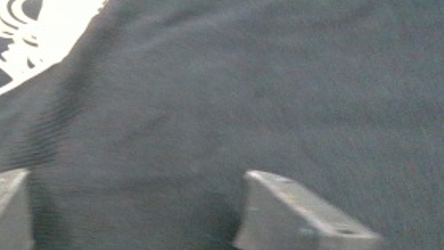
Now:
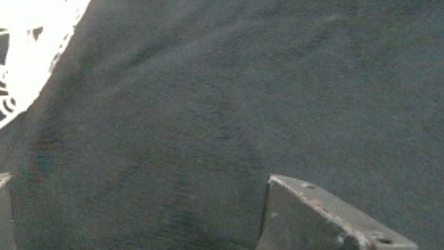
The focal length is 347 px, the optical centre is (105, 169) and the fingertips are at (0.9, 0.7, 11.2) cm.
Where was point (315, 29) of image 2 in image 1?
[358, 2]
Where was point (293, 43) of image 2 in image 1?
[334, 15]
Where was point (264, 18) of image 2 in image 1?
out of view
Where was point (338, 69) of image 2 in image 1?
[378, 40]
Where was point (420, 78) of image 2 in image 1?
out of view
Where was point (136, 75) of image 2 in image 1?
[170, 35]
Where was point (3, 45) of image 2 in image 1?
[38, 5]
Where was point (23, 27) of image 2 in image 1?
out of view
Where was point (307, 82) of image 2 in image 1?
[345, 51]
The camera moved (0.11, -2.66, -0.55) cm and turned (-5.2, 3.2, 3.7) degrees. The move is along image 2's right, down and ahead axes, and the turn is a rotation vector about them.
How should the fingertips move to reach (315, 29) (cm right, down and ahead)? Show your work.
In image 1: (358, 2)
Lens distortion: small
With the camera's turn undone = (358, 2) rotated by (5.2, -3.2, -3.7) degrees = (329, -47)
Parallax in y = -47 - 29 = -76 px
Pixels from centre = -47 - 169 = -216 px
Depth = (focal length * move down - pixels from centre * move ahead) / parallax = (347 * (-2.66) - (-216) * (-0.55)) / (-76) = (-923.02 - 118.8) / (-76) = -1041.82 / (-76) = 13.7 cm
Right of the camera = (x - centre x) * depth / focal length = (315 - 105) * 13.7 / 347 = 8.3 cm
Down from the camera = (y - centre y) * depth / focal length = (29 - 169) * 13.7 / 347 = -5.5 cm
From the fingertips = (right, down, depth) - fingertips = (8.3, -5.5, 13.7) - (0.9, 0.7, 11.2) = (7.4, -6.2, 2.5) cm
If I closed now, would that point be between the fingertips? no
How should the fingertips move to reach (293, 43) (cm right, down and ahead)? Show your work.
In image 1: (334, 15)
Lens distortion: small
With the camera's turn undone = (334, 15) rotated by (5.2, -3.2, -3.7) degrees = (306, -33)
Parallax in y = -33 - 43 = -76 px
Pixels from centre = -33 - 169 = -202 px
Depth = (focal length * move down - pixels from centre * move ahead) / parallax = (347 * (-2.66) - (-202) * (-0.55)) / (-76) = (-923.02 - 111.1) / (-76) = -1034.12 / (-76) = 13.6 cm
Right of the camera = (x - centre x) * depth / focal length = (293 - 105) * 13.6 / 347 = 7.4 cm
Down from the camera = (y - centre y) * depth / focal length = (43 - 169) * 13.6 / 347 = -4.9 cm
From the fingertips = (right, down, depth) - fingertips = (7.4, -4.9, 13.6) - (0.9, 0.7, 11.2) = (6.5, -5.6, 2.4) cm
If I closed now, would that point be between the fingertips? no
